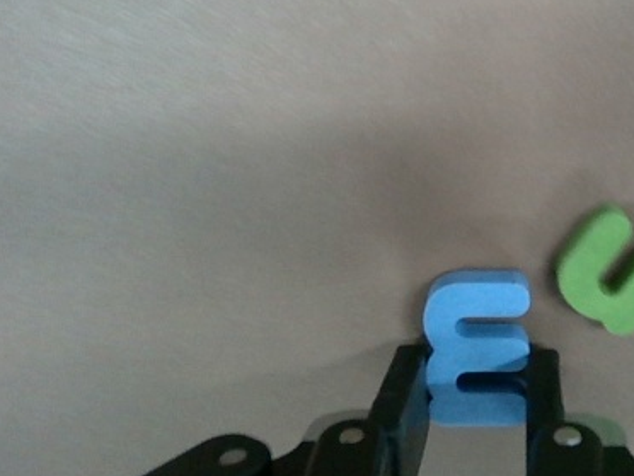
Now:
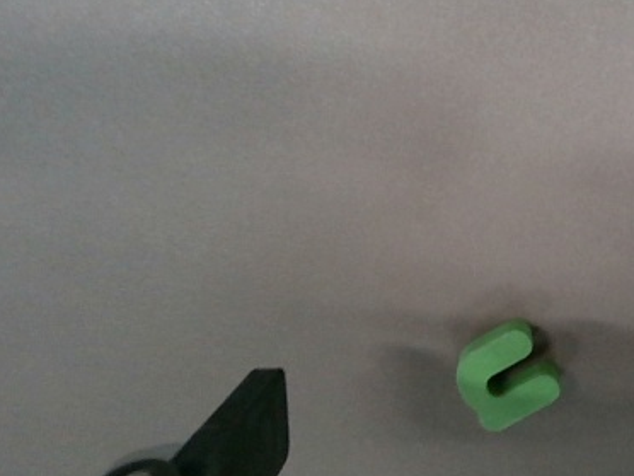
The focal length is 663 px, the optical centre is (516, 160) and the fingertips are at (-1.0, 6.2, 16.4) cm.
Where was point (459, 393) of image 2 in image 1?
[572, 307]
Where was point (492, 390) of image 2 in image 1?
[607, 291]
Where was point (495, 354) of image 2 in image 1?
[594, 249]
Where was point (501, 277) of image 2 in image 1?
[566, 167]
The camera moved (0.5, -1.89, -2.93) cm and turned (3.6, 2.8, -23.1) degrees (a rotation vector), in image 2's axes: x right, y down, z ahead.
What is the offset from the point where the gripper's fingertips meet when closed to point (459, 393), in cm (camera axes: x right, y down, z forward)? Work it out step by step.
In image 1: (572, 307)
Lens distortion: small
Without the rotation = (572, 307) rotated by (-3.6, -2.8, 23.1) degrees = (470, 354)
Disparity in y = 354 - 393 = -39 px
Pixels from centre = 354 - 160 = 194 px
Depth = (focal length * move down - pixels from centre * move ahead) / disparity = (663 * (-1.89) - 194 * (-2.93)) / (-39) = (-1253.07 - (-568.42)) / (-39) = -684.65 / (-39) = 17.6 cm
Right of the camera = (x - centre x) * depth / focal length = (459 - 516) * 17.6 / 663 = -1.5 cm
Down from the camera = (y - centre y) * depth / focal length = (393 - 160) * 17.6 / 663 = 6.2 cm
Offset = (right, down, depth) - fingertips = (-1.5, 6.2, 17.6) - (-1.0, 6.2, 16.4) = (-0.5, 0.0, 1.2) cm
Between the fingers? maybe
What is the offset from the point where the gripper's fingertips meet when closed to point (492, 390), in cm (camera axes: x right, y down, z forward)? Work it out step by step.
In image 1: (607, 291)
Lens distortion: small
Without the rotation = (607, 291) rotated by (-3.6, -2.8, 23.1) degrees = (509, 352)
Disparity in y = 352 - 390 = -38 px
Pixels from centre = 352 - 160 = 192 px
Depth = (focal length * move down - pixels from centre * move ahead) / disparity = (663 * (-1.89) - 192 * (-2.93)) / (-38) = (-1253.07 - (-562.56)) / (-38) = -690.51 / (-38) = 18.2 cm
Right of the camera = (x - centre x) * depth / focal length = (492 - 516) * 18.2 / 663 = -0.7 cm
Down from the camera = (y - centre y) * depth / focal length = (390 - 160) * 18.2 / 663 = 6.3 cm
Offset = (right, down, depth) - fingertips = (-0.7, 6.3, 18.2) - (-1.0, 6.2, 16.4) = (0.3, 0.1, 1.8) cm
Between the fingers? no
